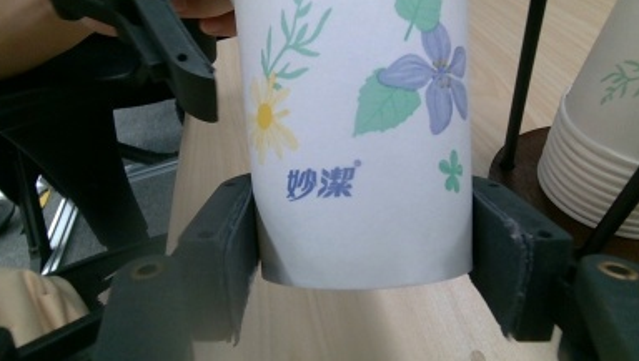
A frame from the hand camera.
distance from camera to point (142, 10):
0.109 m
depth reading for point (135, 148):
1.458 m
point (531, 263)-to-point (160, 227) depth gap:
1.145 m
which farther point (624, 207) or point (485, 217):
point (624, 207)
